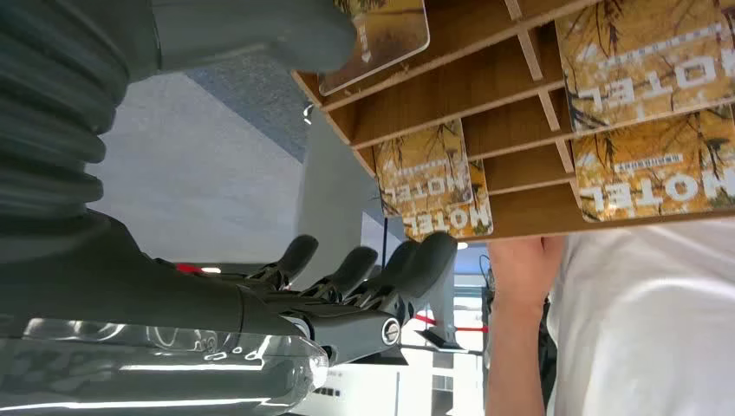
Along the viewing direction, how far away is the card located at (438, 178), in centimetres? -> 20.0 cm
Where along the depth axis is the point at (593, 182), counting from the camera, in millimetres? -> 178 mm
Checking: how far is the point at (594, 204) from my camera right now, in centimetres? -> 18.0 cm
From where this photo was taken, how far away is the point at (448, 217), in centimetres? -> 21.8 cm
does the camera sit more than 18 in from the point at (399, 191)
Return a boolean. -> false
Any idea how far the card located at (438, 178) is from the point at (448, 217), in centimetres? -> 2.9 cm
